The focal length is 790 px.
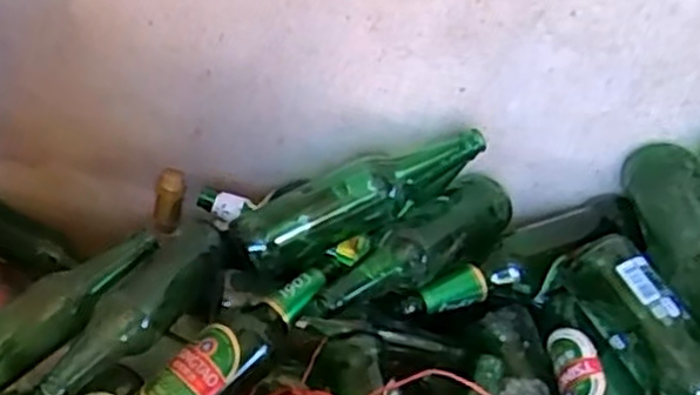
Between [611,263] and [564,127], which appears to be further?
[564,127]

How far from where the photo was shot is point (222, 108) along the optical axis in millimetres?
882

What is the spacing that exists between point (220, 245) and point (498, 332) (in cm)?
28.4

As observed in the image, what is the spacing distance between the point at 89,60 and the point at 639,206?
1.955 ft

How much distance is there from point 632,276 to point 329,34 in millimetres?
357

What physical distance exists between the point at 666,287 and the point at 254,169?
432 millimetres

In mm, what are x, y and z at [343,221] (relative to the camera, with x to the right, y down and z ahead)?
(-10, 24, 807)

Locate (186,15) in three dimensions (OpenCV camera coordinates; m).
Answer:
(-0.175, -0.193, 0.822)

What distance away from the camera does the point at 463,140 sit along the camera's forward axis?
80.7 centimetres

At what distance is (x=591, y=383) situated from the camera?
0.746 meters

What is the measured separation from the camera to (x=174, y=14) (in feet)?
2.694

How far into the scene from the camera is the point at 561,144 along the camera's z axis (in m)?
0.860

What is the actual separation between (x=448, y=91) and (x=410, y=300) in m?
0.219

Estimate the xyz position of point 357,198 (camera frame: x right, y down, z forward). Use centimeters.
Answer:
(0.4, 0.0, 80.5)

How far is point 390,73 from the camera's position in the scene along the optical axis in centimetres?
83.9

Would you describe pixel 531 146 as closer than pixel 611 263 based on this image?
No

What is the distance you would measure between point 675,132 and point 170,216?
540 mm

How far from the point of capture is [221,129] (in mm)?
898

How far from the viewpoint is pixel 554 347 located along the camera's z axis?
2.580 feet

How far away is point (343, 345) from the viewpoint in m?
0.744
